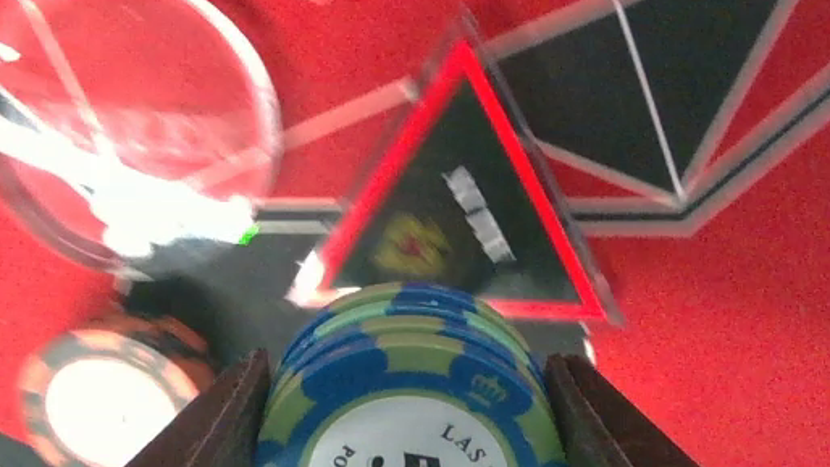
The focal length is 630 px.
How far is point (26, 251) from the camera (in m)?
0.141
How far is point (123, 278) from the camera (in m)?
0.140
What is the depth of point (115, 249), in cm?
13.6
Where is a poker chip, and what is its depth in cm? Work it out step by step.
Position in the image: (112, 380)
Opposite edges: (35, 450), (174, 320)
Size in the image = √((174 − 35)² + (450 − 320)²) = 190 px
Physical size ≈ 4.0 cm
Depth = focal length × physical size ÷ size in the image = 630 × 4.0 ÷ 190 = 13.3 cm
